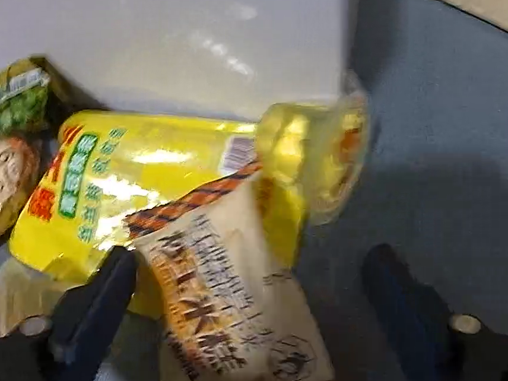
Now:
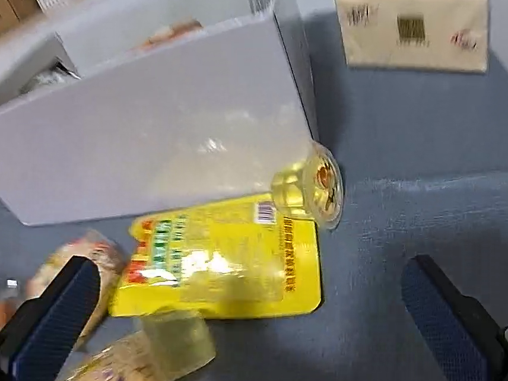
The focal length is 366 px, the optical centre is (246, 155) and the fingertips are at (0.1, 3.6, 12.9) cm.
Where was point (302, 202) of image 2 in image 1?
[299, 166]
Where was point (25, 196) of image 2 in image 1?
out of view
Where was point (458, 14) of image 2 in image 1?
out of view
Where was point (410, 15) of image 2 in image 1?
out of view
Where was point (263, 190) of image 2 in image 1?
[246, 119]
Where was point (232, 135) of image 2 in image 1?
[231, 34]
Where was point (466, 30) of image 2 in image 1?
out of view
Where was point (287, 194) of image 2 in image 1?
[280, 144]
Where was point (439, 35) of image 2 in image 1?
out of view
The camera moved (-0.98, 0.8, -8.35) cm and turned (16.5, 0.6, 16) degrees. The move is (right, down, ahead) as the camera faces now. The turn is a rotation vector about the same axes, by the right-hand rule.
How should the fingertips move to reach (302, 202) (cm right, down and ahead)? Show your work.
Match in image 1: (299, 166)
Lens distortion: small
With the camera's turn undone = (299, 166) rotated by (-16.5, -0.6, -16) degrees = (314, 258)
Shift in y = 258 - 202 = 56 px
Pixels from centre = 258 - 155 = 103 px
Depth = (focal length × move down - pixels from centre × move ahead) / shift = (366 × 0.8 - 103 × (-8.35)) / 56 = (292.8 - (-860.05)) / 56 = 1152.85 / 56 = 20.6 cm
Right of the camera = (x - centre x) × depth / focal length = (302 - 246) × 20.6 / 366 = 3.2 cm
Down from the camera = (y - centre y) × depth / focal length = (202 - 155) × 20.6 / 366 = 2.6 cm
Offset = (right, down, depth) - fingertips = (3.2, 2.6, 20.6) - (0.1, 3.6, 12.9) = (3.1, -1.0, 7.7) cm
Would closing now pinch that exact spot? no
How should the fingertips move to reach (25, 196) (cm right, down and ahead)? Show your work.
Match in image 1: out of view, so can't triangulate
Depth by eye ≈ 27.6 cm
Right of the camera ≈ -19.3 cm
Down from the camera ≈ 3.6 cm
Offset = (right, down, depth) - fingertips = (-19.3, 3.6, 27.6) - (0.1, 3.6, 12.9) = (-19.4, 0.0, 14.7) cm
Would closing now pinch that exact spot? no
